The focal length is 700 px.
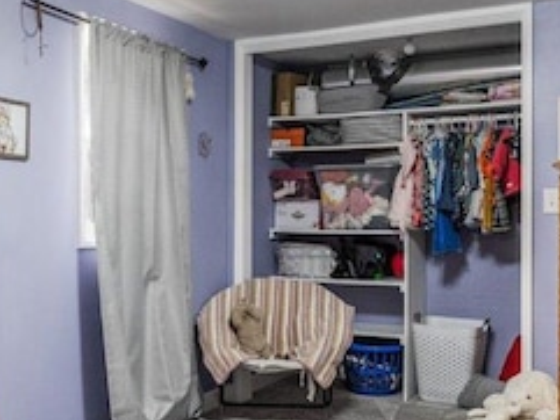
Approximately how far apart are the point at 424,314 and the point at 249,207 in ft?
4.53

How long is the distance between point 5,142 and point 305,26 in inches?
80.7

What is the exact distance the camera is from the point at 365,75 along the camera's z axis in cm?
494

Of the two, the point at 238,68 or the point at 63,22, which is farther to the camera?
the point at 238,68

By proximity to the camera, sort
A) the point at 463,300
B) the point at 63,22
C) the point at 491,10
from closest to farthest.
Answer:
the point at 63,22 < the point at 491,10 < the point at 463,300

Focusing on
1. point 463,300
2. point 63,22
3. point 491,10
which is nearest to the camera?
point 63,22

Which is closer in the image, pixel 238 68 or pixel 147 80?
pixel 147 80

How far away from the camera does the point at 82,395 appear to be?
3.35m

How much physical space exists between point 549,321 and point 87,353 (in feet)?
8.05

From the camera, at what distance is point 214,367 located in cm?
378

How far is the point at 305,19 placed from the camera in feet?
13.5

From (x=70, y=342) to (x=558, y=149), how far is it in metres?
2.73

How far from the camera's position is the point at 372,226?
15.3 ft

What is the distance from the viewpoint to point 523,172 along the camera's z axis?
3906mm

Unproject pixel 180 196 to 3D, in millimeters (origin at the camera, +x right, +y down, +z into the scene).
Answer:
(-557, -75, 3824)

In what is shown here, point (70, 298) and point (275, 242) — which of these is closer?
point (70, 298)

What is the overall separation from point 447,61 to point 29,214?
2945 mm

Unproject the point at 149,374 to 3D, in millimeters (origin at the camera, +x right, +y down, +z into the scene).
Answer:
(-666, 839, 3497)

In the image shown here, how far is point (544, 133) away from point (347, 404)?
1972 mm

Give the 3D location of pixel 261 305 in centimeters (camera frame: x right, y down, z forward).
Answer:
(-12, 57, 410)

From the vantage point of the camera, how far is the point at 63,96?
3281 millimetres

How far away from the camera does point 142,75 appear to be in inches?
142

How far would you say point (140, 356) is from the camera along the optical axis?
11.5 ft
